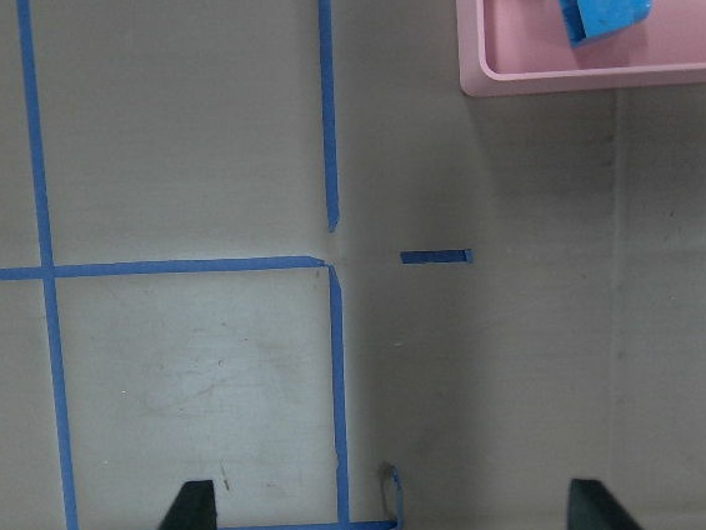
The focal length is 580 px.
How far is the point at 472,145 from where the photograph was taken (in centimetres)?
48.2

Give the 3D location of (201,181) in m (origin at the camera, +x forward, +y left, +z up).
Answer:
(0.480, 0.125, 0.069)

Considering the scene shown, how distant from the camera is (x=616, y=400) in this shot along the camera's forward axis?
1.651 feet

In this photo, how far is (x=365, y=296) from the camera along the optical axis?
1.613ft

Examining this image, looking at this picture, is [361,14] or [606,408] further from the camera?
[606,408]

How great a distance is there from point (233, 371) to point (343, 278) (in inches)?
4.90

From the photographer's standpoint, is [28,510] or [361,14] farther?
[28,510]

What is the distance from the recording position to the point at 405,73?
0.476 m

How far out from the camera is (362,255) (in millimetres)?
488

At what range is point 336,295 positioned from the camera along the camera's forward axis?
1.611 ft

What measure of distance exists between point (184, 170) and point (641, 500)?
491mm

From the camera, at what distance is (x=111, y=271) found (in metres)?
0.485

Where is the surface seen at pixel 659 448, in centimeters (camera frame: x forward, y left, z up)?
(50.8, -27.0, -16.2)

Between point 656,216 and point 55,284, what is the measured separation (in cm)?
50.8

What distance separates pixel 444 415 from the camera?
502mm

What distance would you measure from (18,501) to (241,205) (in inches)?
12.90

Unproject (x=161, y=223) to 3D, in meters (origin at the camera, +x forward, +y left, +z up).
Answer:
(0.483, 0.159, 0.035)

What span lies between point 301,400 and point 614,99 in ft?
1.191

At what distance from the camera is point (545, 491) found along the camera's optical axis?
509 mm

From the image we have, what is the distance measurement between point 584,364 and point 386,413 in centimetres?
17.6
